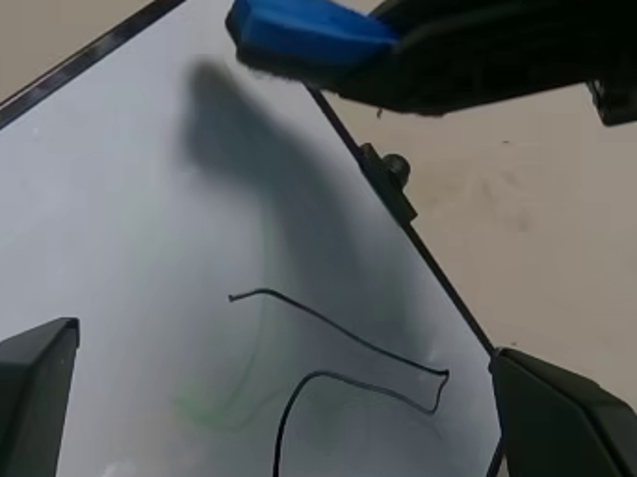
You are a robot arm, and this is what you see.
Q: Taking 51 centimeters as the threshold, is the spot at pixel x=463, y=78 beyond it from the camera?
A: nope
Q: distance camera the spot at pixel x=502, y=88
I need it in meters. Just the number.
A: 0.226
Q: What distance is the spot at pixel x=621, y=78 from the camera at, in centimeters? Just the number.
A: 22.4
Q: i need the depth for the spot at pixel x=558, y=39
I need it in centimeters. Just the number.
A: 21.8
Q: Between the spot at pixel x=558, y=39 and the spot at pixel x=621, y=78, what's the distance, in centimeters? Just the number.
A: 2.3
